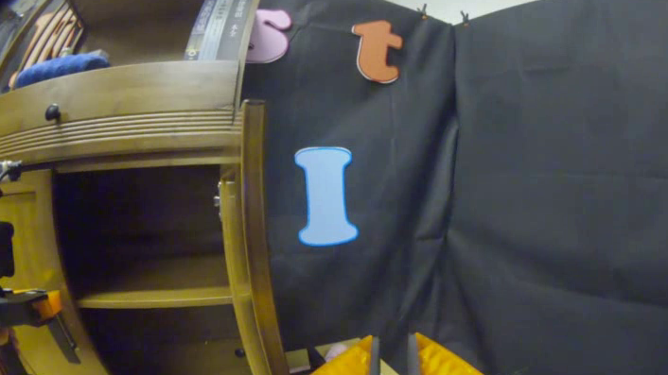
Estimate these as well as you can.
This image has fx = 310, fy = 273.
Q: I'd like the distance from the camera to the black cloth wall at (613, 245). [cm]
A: 47.6 centimetres
